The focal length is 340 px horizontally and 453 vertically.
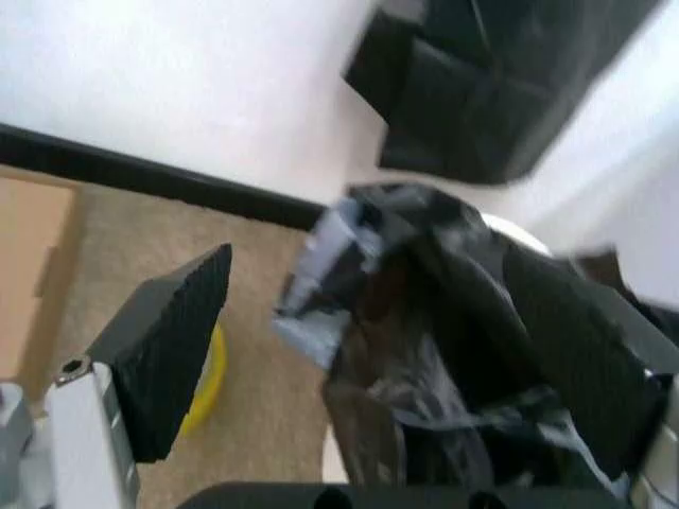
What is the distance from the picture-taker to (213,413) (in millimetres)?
438

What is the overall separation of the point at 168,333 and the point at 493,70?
0.396 m

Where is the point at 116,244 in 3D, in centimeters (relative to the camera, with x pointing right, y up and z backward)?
(-31.7, 1.3, -48.3)

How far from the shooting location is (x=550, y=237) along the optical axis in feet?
2.264

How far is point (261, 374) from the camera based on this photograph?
1.589 ft

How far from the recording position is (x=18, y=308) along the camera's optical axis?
1.156ft

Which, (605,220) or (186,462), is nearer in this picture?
(186,462)

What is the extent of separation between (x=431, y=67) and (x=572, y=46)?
0.525 feet

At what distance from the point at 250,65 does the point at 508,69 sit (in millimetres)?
308

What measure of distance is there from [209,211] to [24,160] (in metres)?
0.246

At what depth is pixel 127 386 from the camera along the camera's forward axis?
0.071 metres

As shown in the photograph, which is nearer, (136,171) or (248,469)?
(248,469)

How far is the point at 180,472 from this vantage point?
0.394 metres

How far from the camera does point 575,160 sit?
579mm

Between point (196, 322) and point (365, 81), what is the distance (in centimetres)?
37.8

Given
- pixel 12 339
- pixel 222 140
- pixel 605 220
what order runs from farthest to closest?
1. pixel 605 220
2. pixel 222 140
3. pixel 12 339

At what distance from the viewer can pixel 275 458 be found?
0.440m

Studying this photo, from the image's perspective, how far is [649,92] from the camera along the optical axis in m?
0.516

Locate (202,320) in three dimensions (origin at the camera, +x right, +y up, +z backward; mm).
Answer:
(-42, -15, -104)

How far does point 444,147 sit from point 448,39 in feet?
0.360

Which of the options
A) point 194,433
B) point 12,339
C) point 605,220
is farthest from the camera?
point 605,220

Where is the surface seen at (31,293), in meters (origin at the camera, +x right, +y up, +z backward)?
(-0.331, -0.029, -0.363)

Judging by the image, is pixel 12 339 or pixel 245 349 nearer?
pixel 12 339
